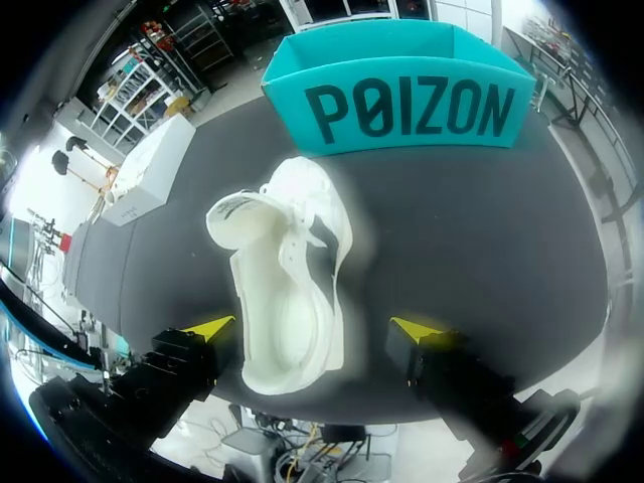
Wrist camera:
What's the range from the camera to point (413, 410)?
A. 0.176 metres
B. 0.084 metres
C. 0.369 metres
A. 0.176 metres
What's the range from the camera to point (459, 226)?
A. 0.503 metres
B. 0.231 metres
B. 0.231 metres
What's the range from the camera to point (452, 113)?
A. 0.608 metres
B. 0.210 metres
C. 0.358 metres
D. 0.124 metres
B. 0.210 metres
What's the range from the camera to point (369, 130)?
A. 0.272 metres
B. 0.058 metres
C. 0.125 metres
A. 0.272 metres
